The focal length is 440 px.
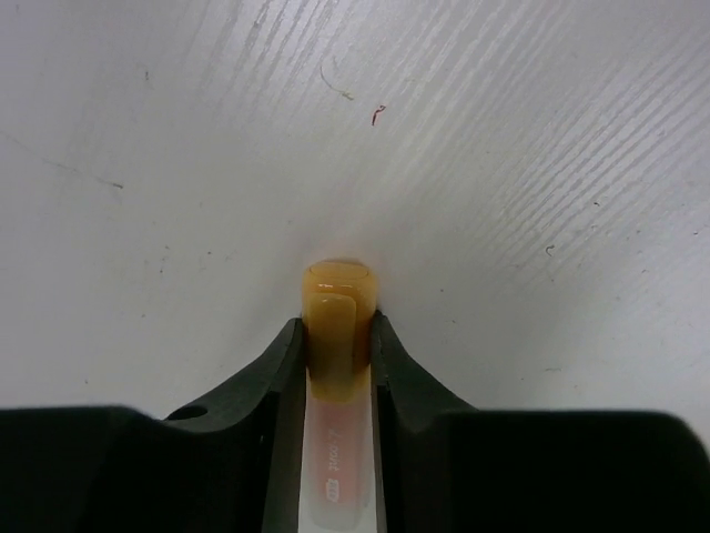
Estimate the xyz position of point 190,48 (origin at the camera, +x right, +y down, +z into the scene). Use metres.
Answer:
(-0.045, -0.060, 0.118)

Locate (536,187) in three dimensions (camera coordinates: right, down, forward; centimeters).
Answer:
(5.1, -2.3, 12.4)

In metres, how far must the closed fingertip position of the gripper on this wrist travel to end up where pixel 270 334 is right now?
0.027

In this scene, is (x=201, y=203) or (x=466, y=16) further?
(x=201, y=203)

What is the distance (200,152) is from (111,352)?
0.297ft

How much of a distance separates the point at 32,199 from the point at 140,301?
0.156 feet

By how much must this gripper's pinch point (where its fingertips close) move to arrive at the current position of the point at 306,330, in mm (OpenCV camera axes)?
(-10, 0, -12)

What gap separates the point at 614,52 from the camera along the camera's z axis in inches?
4.25

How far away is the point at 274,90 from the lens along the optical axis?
12.1 centimetres

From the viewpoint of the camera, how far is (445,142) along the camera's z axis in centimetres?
12.2

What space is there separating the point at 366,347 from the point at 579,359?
0.072 meters

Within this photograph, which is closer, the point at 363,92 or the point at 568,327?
the point at 363,92

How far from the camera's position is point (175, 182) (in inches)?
5.33

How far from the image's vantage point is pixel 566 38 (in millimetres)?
108

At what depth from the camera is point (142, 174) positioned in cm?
13.6

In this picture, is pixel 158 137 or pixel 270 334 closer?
pixel 158 137

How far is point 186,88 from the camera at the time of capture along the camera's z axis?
0.404 feet

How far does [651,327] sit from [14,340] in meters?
0.232

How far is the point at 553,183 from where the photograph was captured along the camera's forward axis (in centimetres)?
12.3

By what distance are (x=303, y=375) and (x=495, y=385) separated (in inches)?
2.80

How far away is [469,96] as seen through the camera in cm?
11.6

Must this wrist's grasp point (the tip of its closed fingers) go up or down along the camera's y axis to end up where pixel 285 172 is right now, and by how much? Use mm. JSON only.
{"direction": "up", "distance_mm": 48}

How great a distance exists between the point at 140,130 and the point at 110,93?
0.041ft

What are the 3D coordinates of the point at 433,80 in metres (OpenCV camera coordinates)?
(0.020, -0.050, 0.115)

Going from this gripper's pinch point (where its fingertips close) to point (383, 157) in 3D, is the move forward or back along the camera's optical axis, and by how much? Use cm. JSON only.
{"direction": "back", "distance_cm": 2.4}
